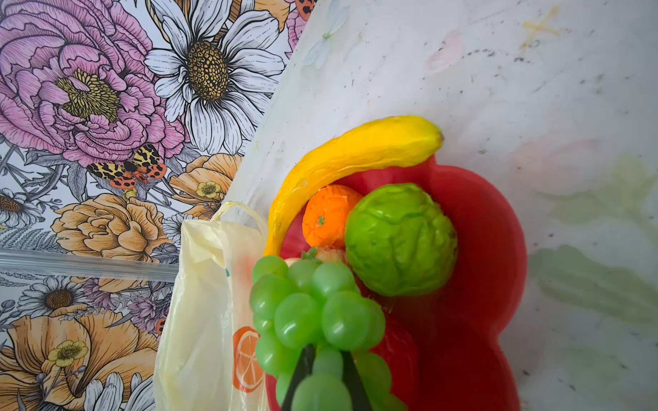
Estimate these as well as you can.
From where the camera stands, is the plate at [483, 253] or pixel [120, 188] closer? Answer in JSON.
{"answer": "plate at [483, 253]"}
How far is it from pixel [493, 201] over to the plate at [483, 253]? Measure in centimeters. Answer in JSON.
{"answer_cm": 2.7}
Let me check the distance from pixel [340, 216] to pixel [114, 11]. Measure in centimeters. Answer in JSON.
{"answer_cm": 52.5}
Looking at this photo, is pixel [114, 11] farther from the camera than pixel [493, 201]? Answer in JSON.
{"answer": true}
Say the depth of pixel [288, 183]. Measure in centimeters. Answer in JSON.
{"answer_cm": 23.5}
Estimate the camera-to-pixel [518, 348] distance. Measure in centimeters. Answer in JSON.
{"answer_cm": 13.3}
